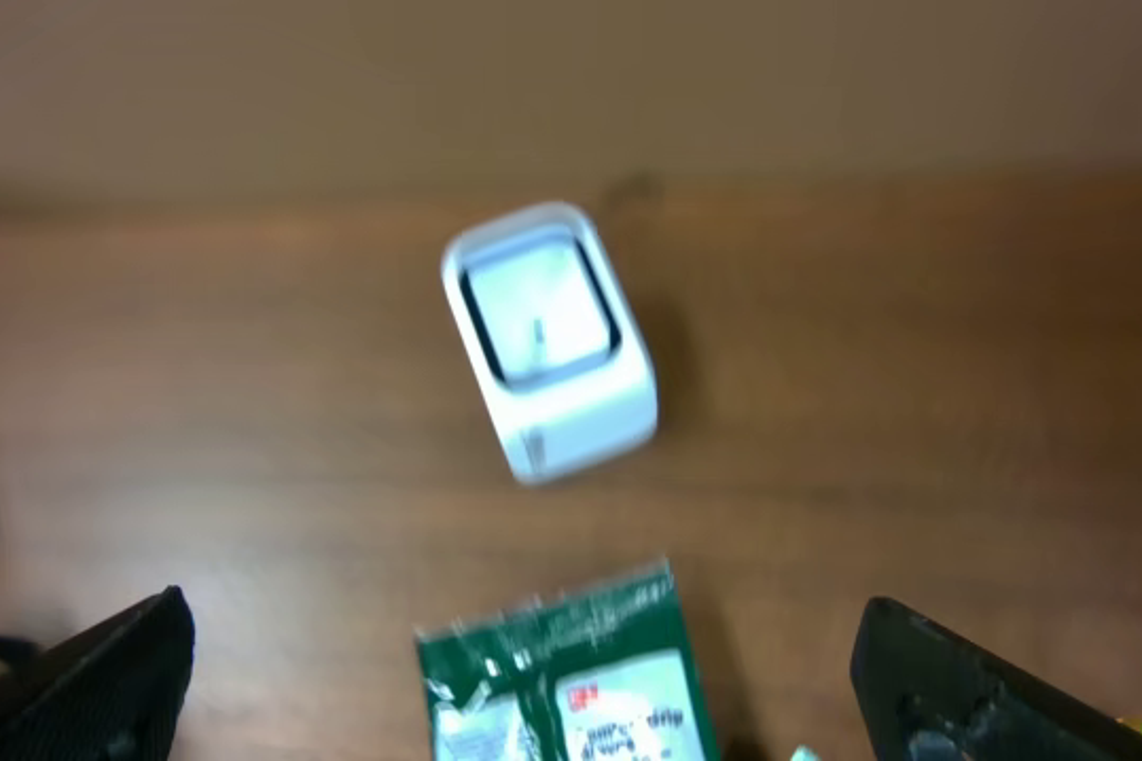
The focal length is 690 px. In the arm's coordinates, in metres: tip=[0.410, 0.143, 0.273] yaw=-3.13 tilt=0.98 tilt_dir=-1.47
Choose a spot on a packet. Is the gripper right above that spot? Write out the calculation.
Packet: pixel (560, 679)
Where the gripper would land: (595, 740)
Error right in the image ≈ -0.016 m
Error up in the image ≈ 0.027 m
Image right, in the arm's axes = (cos(yaw), sin(yaw)) = (cos(-3.13), sin(-3.13)) = (-1.000, -0.012)
Image up, in the arm's axes = (-sin(yaw), cos(yaw)) = (0.012, -1.000)
Move = error right * image right + error up * image up = -0.016 * (-1.000, -0.012) + 0.027 * (0.012, -1.000) = (0.016, -0.027) m
New position = tip + move = (0.410, 0.143) + (0.016, -0.027) = (0.426, 0.116) m
Length of the move = sqrt(0.016^2 + (-0.027)^2) = 0.031 m
Lined up (within 0.02 m)? 0.031 >= 0.02, so no
